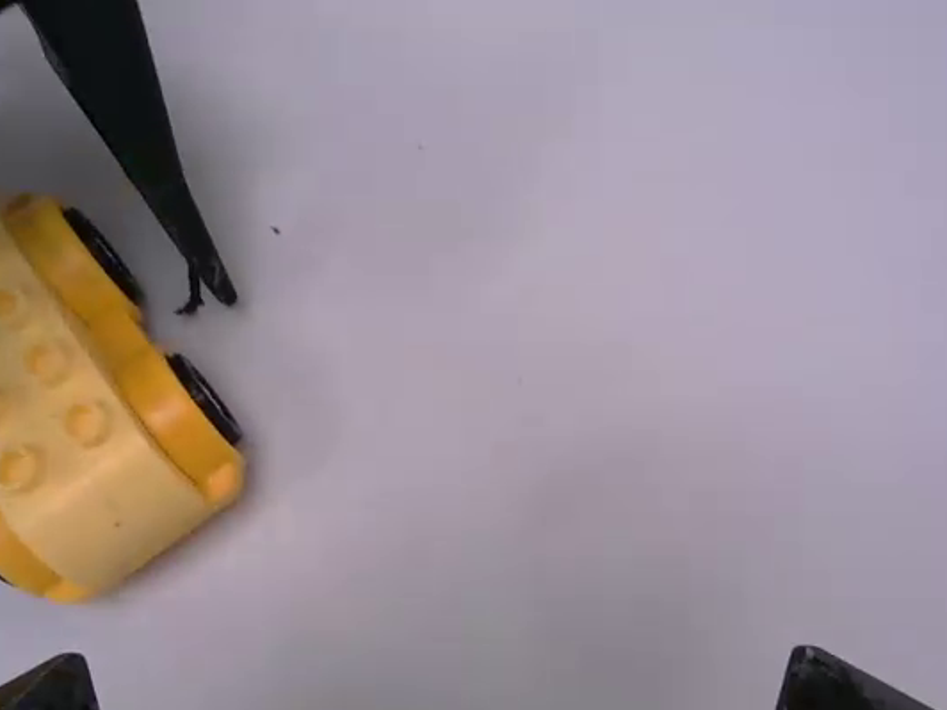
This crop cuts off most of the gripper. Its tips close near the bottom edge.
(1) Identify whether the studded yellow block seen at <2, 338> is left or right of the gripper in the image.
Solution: left
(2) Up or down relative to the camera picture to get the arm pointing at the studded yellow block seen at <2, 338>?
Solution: up
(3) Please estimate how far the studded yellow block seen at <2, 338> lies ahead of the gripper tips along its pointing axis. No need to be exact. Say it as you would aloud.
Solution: seven centimetres
